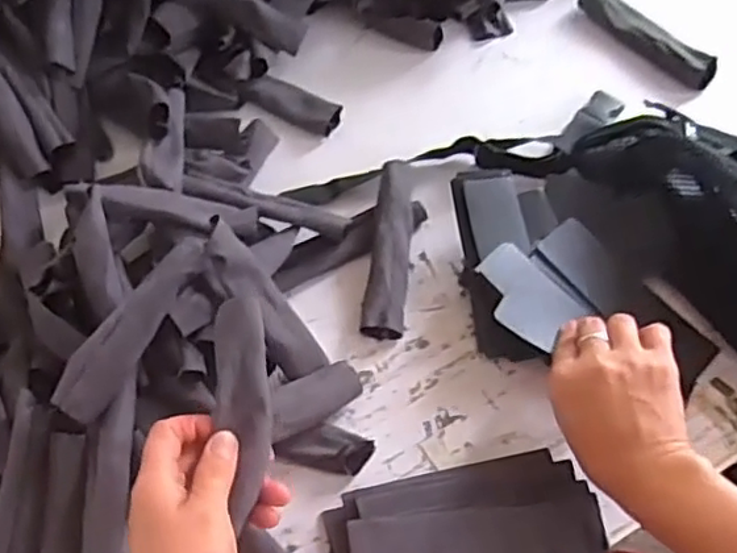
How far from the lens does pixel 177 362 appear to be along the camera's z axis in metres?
0.514

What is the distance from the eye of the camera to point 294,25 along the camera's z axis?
2.405 feet

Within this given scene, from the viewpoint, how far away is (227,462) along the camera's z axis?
1.356 ft

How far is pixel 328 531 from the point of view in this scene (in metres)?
0.518

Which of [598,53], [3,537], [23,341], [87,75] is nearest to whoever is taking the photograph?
[3,537]

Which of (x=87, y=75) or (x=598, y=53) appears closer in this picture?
(x=87, y=75)

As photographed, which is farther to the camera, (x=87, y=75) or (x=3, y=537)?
(x=87, y=75)

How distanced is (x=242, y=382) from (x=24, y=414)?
0.176 metres

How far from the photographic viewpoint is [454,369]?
0.592 m

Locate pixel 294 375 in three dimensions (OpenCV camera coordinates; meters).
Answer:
(-0.058, 0.076, 0.555)

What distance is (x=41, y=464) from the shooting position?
1.593ft

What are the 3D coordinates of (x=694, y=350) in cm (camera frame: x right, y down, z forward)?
(24.2, 5.9, 59.8)

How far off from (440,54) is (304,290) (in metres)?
0.308

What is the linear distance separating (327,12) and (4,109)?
0.336 m

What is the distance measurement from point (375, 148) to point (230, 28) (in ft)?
0.605

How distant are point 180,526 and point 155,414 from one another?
0.157m

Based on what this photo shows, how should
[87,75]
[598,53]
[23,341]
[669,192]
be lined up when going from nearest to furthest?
1. [23,341]
2. [669,192]
3. [87,75]
4. [598,53]

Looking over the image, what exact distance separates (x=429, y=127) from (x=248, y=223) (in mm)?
229

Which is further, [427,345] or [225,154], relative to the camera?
[225,154]

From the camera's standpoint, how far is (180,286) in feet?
1.724

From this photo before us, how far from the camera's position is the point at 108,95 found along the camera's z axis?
2.310 ft

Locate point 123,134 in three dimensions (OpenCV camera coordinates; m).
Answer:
(-0.240, -0.136, 0.712)

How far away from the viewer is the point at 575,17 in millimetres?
799
